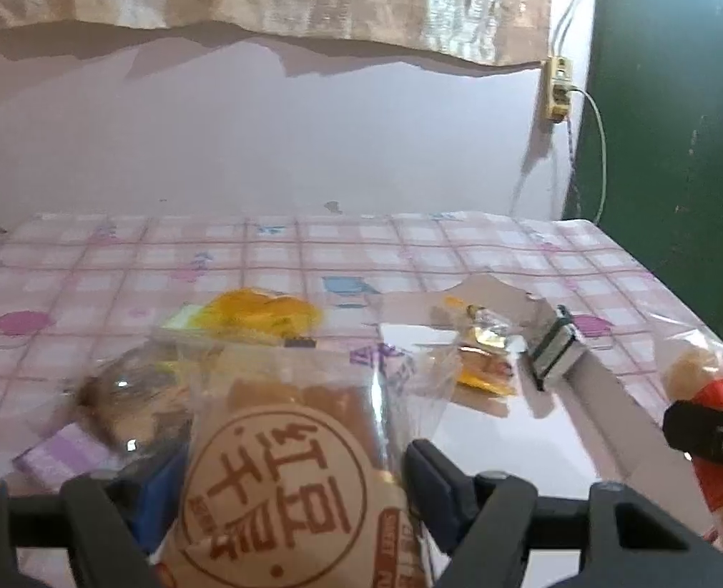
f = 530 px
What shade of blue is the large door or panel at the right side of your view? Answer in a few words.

It's dark green, not blue.

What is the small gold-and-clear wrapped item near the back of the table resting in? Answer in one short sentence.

It is resting in a shallow, white-bottomed open box.

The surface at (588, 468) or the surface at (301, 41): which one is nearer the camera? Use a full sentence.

Depth-wise, of the surface at (588, 468) and the surface at (301, 41), the nearer is the surface at (588, 468).

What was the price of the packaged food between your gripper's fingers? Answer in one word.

Unknown

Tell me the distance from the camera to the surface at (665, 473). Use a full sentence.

The distance from the camera to the surface at (665, 473) is 30.1 centimeters.

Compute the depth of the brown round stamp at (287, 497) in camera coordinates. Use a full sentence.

Looking through the camera, the brown round stamp at (287, 497) is about 9.7 centimeters away.

